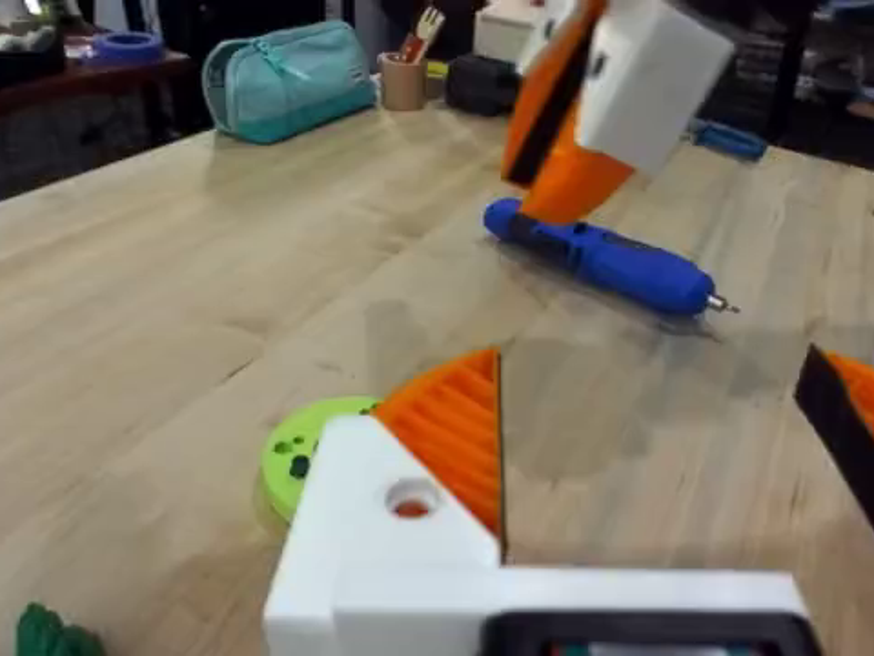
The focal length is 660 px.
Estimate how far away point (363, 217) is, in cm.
60.9
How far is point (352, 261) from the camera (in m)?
0.543
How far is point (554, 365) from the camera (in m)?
0.459
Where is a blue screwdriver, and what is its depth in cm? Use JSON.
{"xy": [601, 265], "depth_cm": 52.7}
